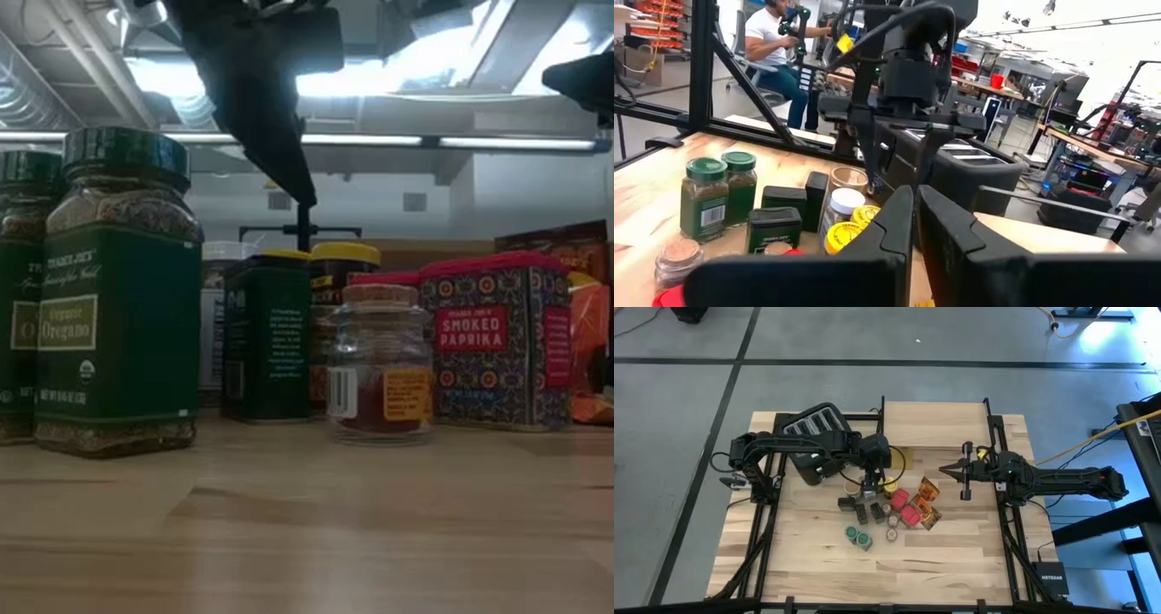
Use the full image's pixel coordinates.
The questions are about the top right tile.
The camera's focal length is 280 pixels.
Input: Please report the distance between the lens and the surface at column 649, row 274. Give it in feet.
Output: 1.0 ft.
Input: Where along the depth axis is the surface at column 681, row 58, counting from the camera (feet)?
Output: 12.7 ft.
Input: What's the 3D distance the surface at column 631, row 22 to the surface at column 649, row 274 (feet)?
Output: 14.2 ft.
